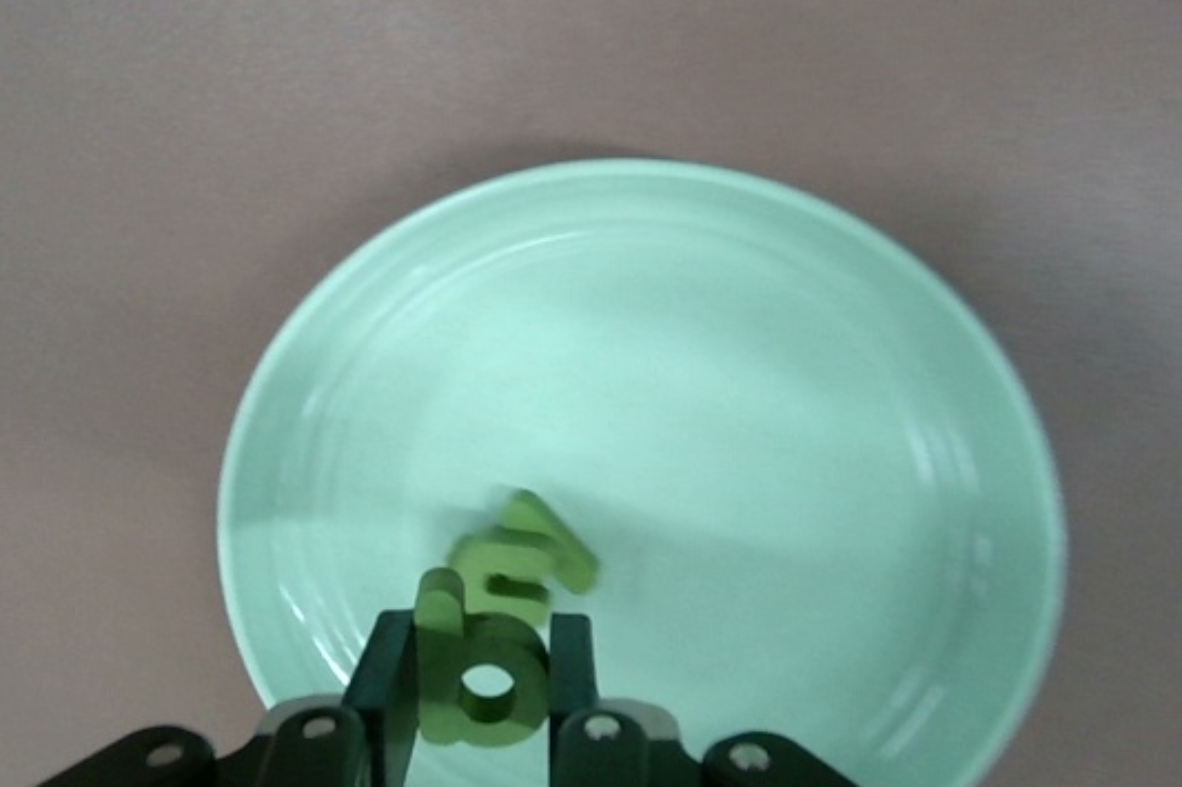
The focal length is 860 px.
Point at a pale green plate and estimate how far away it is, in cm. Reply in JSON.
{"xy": [790, 446], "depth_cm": 21.6}
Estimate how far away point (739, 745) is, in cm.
11.2
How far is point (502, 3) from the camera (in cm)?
20.1
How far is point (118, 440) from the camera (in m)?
0.239
